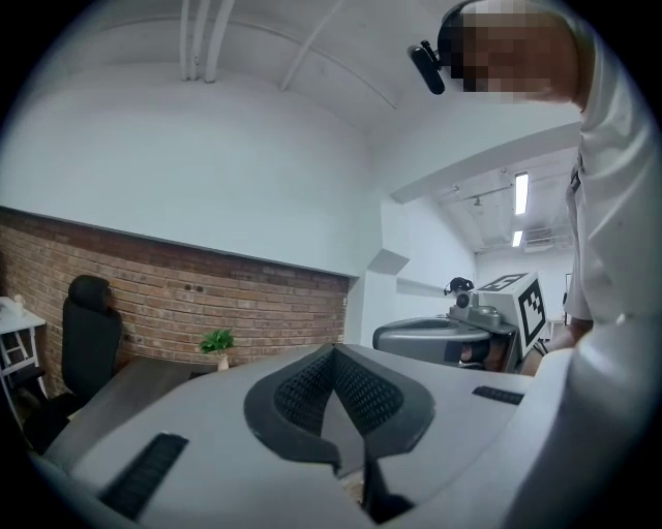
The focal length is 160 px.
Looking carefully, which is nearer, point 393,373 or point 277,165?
point 393,373

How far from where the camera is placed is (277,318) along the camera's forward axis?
3.221 ft

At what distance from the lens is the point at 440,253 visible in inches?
93.24

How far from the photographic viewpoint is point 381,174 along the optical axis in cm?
134.6

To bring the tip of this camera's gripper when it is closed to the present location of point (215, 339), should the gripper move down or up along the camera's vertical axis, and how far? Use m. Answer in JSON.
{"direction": "down", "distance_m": 0.295}

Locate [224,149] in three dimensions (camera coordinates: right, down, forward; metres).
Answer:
(-0.679, -0.740, 0.746)

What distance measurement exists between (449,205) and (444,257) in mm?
1128

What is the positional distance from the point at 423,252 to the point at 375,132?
65.88 inches

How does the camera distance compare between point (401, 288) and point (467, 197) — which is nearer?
point (401, 288)

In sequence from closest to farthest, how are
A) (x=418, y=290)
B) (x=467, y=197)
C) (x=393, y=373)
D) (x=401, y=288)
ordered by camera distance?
(x=393, y=373) < (x=401, y=288) < (x=418, y=290) < (x=467, y=197)

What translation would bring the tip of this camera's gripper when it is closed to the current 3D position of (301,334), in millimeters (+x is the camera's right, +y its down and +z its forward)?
(-222, 452, 949)

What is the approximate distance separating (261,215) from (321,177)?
0.587 metres

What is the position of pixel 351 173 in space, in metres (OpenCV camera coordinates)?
(0.186, -0.856, 1.325)

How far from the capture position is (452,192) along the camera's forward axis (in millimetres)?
2253

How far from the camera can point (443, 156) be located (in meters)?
0.849

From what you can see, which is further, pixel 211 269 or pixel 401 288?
pixel 401 288

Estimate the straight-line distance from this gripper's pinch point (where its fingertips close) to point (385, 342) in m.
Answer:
0.049

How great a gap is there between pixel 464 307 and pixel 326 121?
1.883 m

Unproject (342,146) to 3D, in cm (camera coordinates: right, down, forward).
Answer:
(11.6, -117.2, 132.0)

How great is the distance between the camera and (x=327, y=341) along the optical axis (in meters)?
1.167

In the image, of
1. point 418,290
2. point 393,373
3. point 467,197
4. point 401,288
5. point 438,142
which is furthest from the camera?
point 467,197

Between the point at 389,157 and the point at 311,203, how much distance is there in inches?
37.03

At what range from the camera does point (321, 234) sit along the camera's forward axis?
3.542ft

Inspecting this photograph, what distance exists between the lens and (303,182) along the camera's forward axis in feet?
3.427

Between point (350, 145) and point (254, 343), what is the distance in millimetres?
1949

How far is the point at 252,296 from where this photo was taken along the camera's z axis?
91.3cm

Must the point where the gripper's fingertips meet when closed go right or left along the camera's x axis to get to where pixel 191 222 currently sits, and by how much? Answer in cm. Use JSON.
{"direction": "left", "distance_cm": 74.2}
